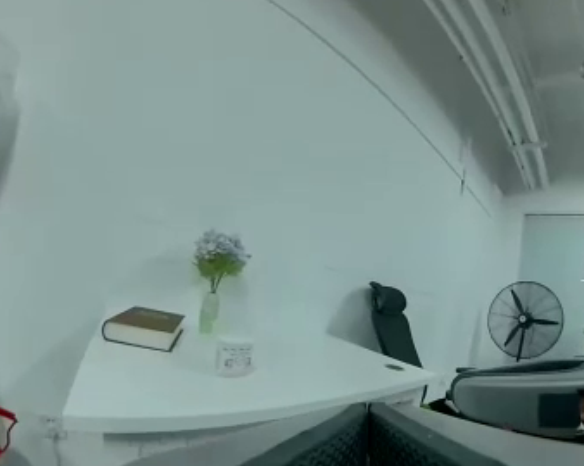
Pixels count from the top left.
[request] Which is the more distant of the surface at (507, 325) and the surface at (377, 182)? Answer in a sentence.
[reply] The surface at (507, 325) is farther.
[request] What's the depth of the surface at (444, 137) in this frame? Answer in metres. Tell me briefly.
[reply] About 1.91 m.
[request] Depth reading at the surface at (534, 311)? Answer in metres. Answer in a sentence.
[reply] I'd say 1.76 m.
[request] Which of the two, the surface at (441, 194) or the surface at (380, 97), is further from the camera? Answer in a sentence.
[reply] I think the surface at (441, 194).
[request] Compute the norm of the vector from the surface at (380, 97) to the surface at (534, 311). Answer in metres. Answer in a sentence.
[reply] That's roughly 2.45 m.
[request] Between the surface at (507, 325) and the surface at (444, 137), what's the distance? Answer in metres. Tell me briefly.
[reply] Just about 2.02 m.
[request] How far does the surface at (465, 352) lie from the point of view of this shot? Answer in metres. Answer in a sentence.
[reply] I'd say 2.11 m.
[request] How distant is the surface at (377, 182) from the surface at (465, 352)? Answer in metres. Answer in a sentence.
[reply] They're about 2.12 m apart.
